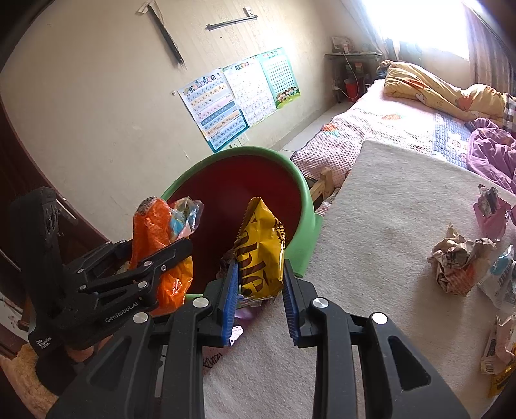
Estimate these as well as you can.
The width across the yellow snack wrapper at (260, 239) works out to 3 cm.
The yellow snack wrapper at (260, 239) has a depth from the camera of 12 cm.
